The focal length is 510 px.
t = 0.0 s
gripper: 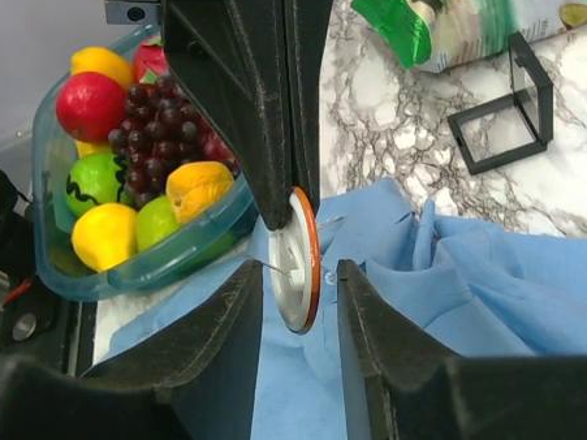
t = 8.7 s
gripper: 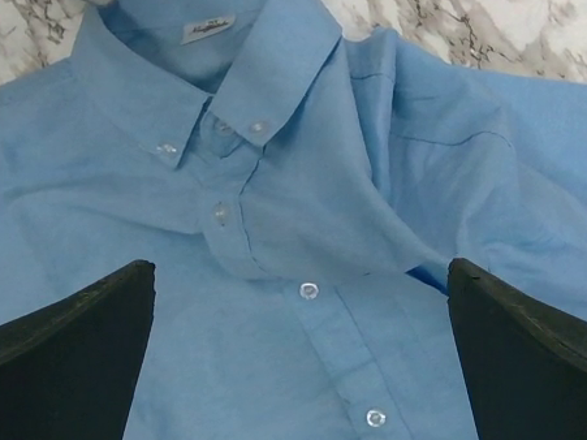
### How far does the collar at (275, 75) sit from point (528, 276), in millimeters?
161 millimeters

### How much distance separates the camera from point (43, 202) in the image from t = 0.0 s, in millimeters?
543 millimeters

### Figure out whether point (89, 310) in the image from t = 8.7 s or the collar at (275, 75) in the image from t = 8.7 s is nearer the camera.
point (89, 310) in the image from t = 8.7 s

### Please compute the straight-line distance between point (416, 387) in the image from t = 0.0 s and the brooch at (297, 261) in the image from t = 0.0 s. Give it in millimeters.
100 millimeters

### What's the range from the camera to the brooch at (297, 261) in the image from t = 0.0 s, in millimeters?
142 millimeters

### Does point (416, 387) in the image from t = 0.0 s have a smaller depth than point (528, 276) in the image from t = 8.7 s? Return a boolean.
true

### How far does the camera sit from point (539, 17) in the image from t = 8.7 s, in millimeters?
308 millimeters

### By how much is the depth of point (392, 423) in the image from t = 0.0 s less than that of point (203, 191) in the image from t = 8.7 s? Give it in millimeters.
238 millimeters

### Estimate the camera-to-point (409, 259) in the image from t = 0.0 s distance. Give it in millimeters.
366 millimeters

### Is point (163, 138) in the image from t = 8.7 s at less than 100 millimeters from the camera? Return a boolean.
false

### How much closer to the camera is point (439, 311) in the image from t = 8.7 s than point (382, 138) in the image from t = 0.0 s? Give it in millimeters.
209 millimeters

